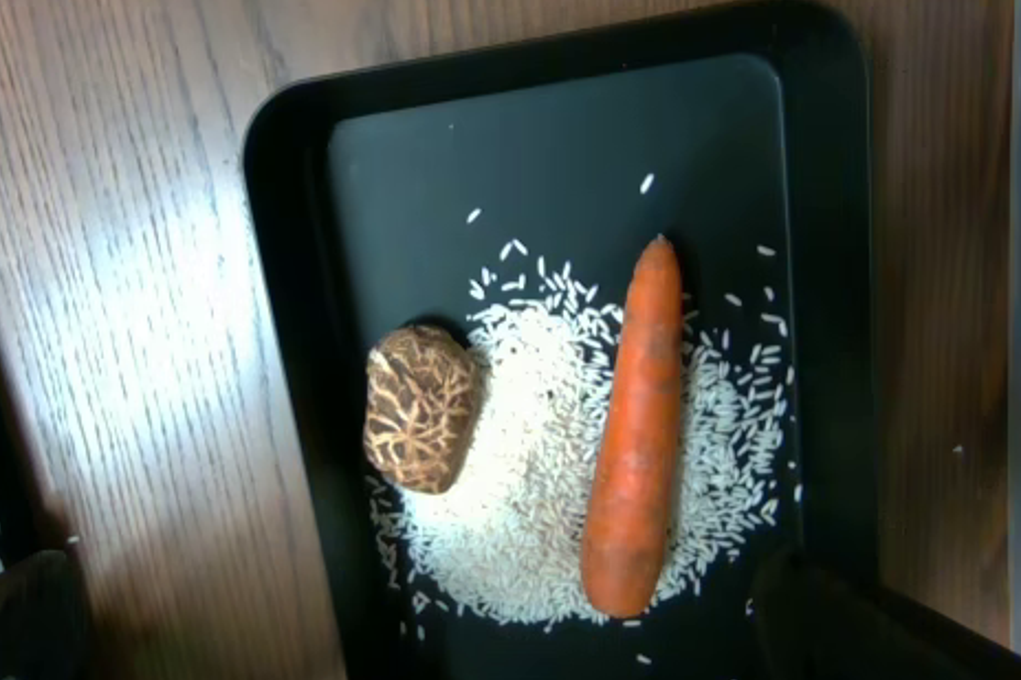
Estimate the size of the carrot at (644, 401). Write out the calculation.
Actual size ≈ 13.4 cm
Edge pixels: (614, 614), (667, 242)
Size in pixels = √((667 − 614)² + (614 − 242)²) = 376 px
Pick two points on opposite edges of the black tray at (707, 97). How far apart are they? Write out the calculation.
Actual size ≈ 18.8 cm
Edge pixels: (301, 440), (869, 339)
Size in pixels = √((869 − 301)² + (440 − 339)²) = 577 px
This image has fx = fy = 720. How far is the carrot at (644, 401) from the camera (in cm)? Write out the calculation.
Distance = focal length × actual size ÷ size in pixels = 720 × 13.4 ÷ 376 = 25.7 cm
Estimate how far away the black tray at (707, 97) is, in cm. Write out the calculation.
Distance = focal length × actual size ÷ size in pixels = 720 × 18.8 ÷ 577 = 23.5 cm
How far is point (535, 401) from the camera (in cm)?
26.6
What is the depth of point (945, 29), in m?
0.23
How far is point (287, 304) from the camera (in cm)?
24.9
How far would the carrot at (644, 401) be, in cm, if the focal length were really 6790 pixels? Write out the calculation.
Distance = focal length × actual size ÷ size in pixels = 6790 × 13.4 ÷ 376 = 242.0 cm
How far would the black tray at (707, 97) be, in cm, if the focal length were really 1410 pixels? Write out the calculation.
Distance = focal length × actual size ÷ size in pixels = 1410 × 18.8 ÷ 577 = 45.9 cm
